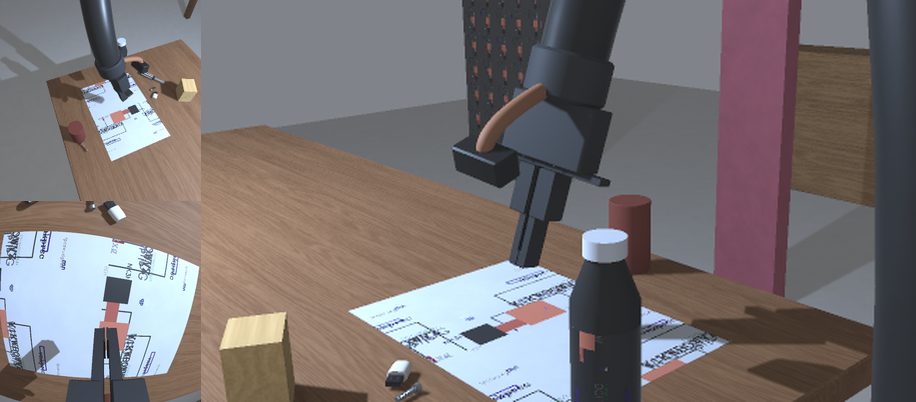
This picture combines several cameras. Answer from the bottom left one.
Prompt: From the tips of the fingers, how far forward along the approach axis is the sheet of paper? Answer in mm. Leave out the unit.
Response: 64

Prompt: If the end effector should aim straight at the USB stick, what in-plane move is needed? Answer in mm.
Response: right 12, up 111

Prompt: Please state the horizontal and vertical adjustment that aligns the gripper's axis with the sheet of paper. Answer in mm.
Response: left 21, up 7

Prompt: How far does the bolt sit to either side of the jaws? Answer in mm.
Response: left 15

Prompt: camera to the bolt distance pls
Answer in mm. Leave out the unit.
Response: 121

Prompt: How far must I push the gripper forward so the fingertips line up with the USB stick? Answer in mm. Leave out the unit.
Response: 85

